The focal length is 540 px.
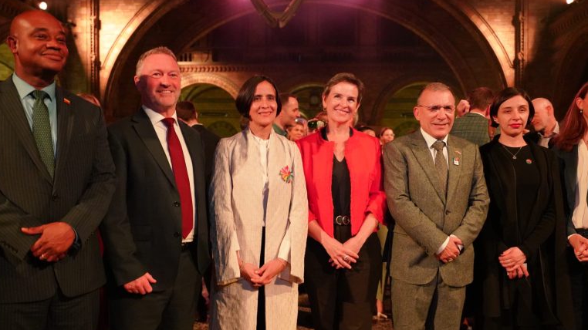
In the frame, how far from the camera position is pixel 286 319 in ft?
8.63

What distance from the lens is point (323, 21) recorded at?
748 inches

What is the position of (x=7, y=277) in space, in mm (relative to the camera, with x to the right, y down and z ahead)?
(-1032, 408, 2010)

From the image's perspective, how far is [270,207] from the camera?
2590mm

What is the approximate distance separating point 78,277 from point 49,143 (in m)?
0.53

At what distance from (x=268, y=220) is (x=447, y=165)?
3.14ft

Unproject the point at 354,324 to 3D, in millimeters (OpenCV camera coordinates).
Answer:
(300, 791, 2651)

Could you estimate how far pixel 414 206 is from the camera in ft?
8.71

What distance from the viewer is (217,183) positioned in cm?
261

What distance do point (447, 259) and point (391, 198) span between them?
0.40 m

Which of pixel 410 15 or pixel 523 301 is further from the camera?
pixel 410 15

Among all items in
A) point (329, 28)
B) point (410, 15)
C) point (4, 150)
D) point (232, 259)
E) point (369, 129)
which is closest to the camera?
point (4, 150)

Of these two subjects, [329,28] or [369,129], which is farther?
[329,28]

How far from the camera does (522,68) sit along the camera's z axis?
1242cm

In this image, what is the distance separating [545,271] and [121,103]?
49.3 feet

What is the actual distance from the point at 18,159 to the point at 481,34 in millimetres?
12561

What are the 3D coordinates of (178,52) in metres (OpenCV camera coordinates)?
(-3.62, -3.56, 17.22)

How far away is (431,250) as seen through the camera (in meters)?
2.59

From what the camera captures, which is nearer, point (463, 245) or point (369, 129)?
point (463, 245)

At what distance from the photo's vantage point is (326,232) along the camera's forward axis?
2.68m

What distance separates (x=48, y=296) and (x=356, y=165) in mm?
1492

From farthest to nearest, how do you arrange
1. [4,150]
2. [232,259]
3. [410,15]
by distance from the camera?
[410,15]
[232,259]
[4,150]

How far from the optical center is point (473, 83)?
605 inches
